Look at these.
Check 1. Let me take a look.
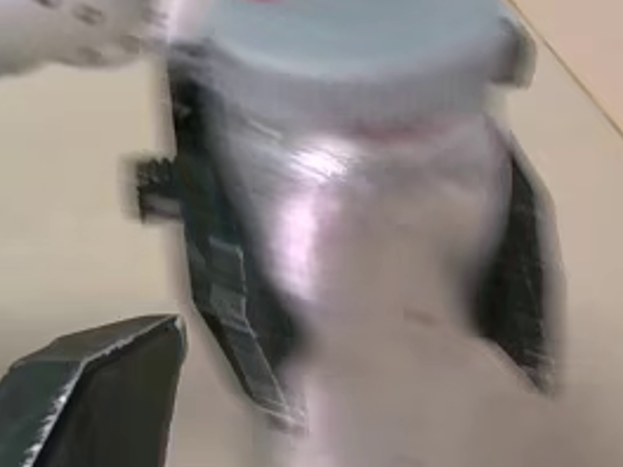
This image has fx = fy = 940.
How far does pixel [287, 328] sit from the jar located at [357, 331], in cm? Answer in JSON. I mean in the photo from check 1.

{"result_cm": 1.2}

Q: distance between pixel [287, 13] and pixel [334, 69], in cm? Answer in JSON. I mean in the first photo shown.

{"result_cm": 2.5}

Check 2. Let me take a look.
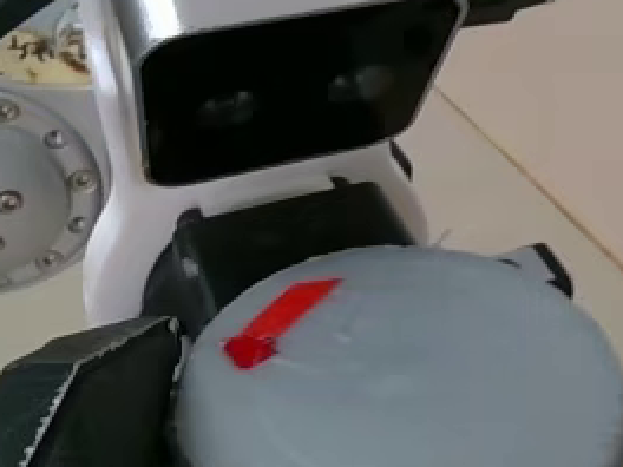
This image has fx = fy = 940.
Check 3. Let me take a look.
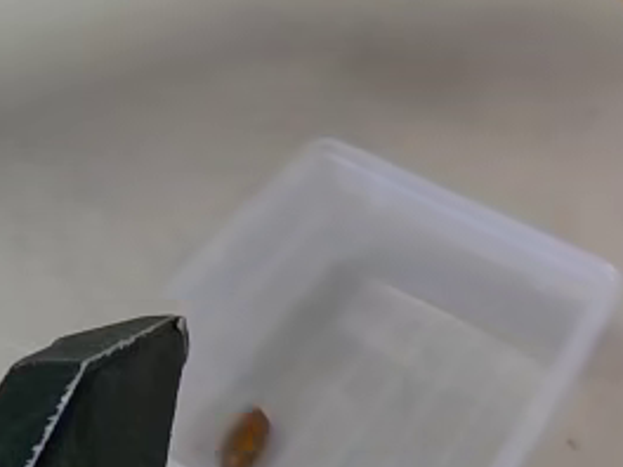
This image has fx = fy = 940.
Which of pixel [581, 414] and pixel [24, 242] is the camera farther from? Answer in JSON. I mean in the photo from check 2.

{"result": "pixel [24, 242]"}

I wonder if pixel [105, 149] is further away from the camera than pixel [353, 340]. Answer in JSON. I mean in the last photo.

{"result": true}

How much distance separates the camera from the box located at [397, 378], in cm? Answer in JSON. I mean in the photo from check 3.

{"result_cm": 26.9}

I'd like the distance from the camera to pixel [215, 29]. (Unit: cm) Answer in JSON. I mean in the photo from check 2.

{"result_cm": 10.6}

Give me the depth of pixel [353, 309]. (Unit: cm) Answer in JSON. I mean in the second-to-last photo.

{"result_cm": 10.9}

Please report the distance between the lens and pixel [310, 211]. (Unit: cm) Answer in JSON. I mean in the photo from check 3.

{"result_cm": 30.6}

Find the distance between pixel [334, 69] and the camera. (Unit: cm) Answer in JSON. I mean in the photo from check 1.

{"result_cm": 13.5}

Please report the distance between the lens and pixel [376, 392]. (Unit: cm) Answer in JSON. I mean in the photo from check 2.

{"result_cm": 9.5}

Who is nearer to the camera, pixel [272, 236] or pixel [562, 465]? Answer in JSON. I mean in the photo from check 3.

{"result": "pixel [562, 465]"}

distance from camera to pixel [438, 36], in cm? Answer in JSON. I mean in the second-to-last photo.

{"result_cm": 11.9}

